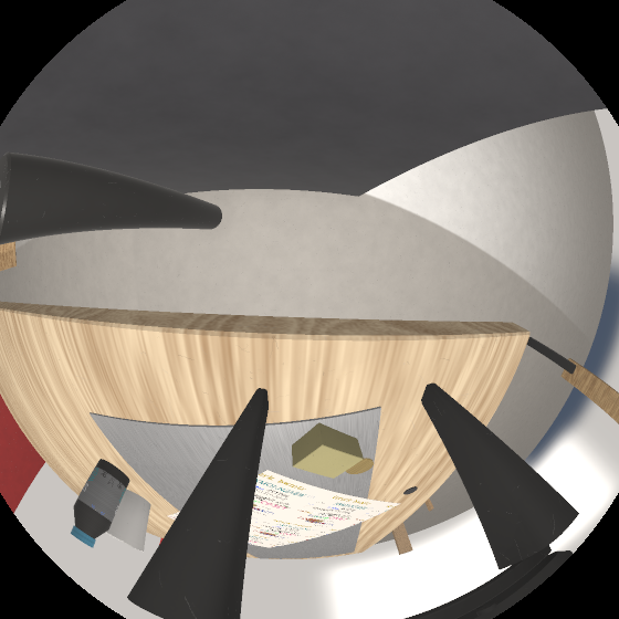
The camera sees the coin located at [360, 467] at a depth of 147 mm.
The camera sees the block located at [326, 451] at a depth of 112 mm.
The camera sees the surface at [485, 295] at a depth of 855 mm.
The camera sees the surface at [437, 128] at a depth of 177 mm.
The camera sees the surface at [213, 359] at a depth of 110 mm.
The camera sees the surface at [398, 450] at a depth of 150 mm.
